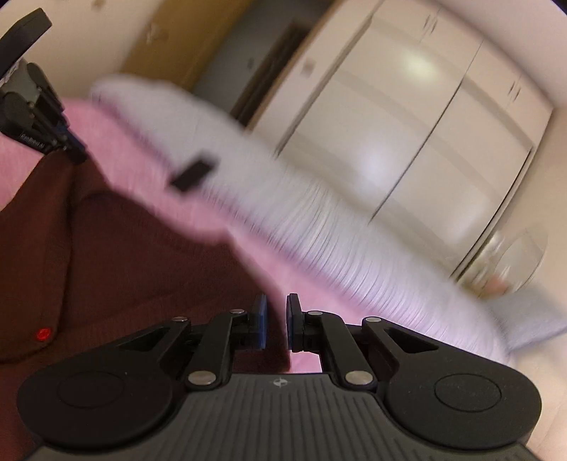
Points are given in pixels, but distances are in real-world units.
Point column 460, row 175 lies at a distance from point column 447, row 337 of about 1511 mm.
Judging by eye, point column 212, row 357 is 66 mm from the camera.
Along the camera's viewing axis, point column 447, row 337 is 589 mm out.
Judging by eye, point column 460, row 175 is 1583 mm from the camera.
